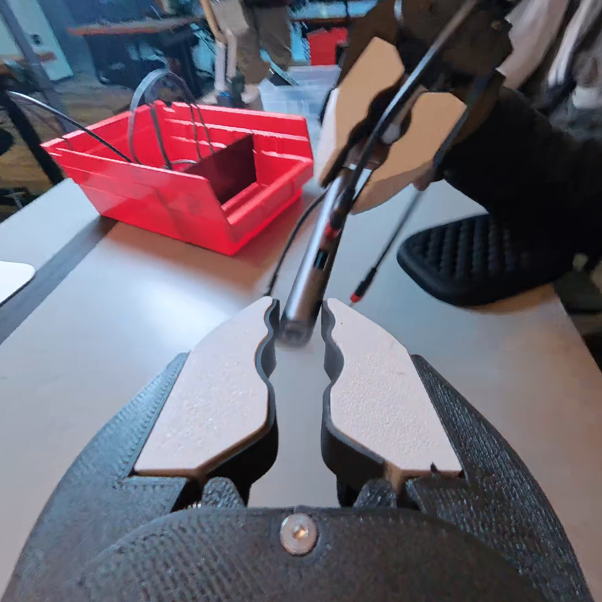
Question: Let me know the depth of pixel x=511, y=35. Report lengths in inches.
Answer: Approximately 27.9 in

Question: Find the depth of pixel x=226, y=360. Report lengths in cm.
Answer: Approximately 9.1 cm

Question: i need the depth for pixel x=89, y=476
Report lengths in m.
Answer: Approximately 0.059 m

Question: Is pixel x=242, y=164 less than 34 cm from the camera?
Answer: Nope

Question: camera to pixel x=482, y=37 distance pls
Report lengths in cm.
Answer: Approximately 19.5 cm

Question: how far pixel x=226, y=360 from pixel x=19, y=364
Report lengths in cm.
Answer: Approximately 31.8 cm

